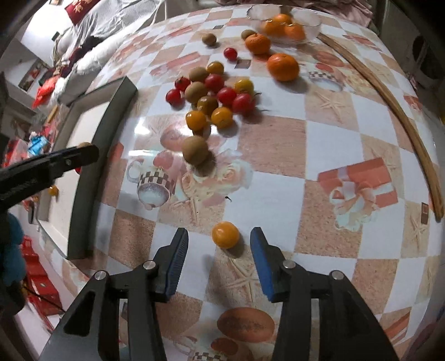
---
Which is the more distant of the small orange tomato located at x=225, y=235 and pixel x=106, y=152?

pixel x=106, y=152

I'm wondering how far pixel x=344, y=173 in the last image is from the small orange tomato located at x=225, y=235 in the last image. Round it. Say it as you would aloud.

twelve centimetres

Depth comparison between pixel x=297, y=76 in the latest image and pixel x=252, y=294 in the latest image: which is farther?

pixel x=297, y=76 in the latest image

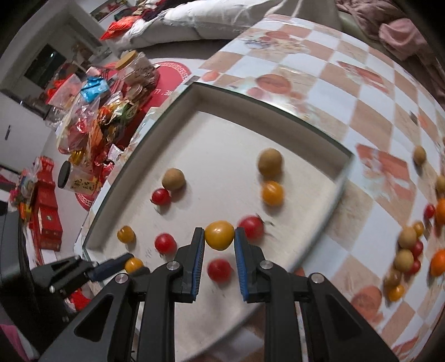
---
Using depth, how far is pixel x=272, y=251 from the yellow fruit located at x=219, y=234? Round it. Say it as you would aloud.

seven centimetres

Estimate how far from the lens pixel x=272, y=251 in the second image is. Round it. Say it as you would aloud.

fifteen centimetres

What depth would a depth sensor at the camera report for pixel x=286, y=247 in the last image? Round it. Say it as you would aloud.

fourteen centimetres

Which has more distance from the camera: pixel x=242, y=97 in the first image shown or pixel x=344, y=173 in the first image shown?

pixel x=242, y=97 in the first image shown

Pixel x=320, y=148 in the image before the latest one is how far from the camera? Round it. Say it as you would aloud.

fourteen centimetres

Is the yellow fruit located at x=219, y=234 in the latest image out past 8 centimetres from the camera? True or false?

true

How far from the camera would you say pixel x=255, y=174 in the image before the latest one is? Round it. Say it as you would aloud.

fifteen centimetres

